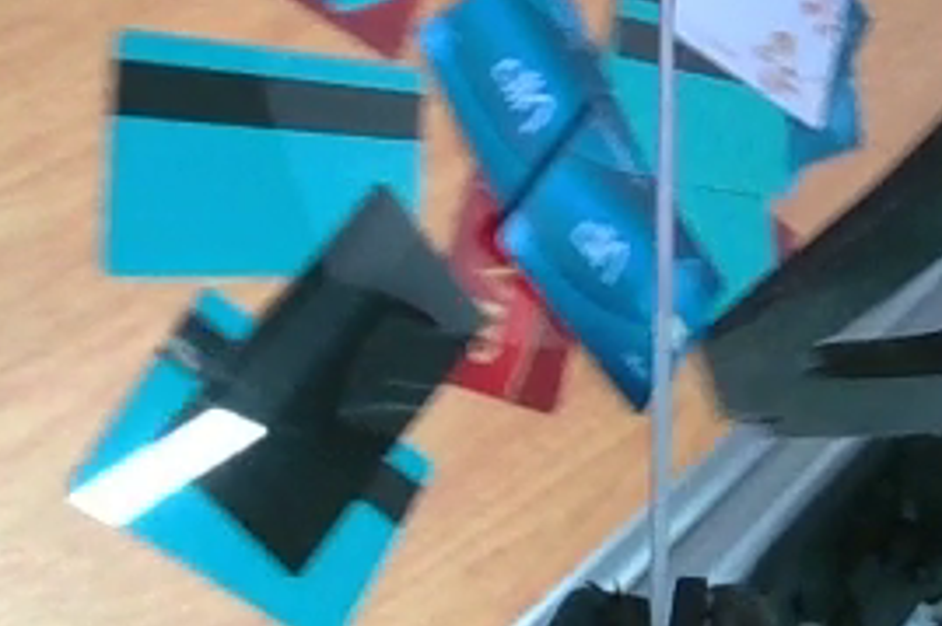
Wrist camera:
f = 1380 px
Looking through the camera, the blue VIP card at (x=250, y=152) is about 12.5 in away.
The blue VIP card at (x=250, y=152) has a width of 2.0 in.
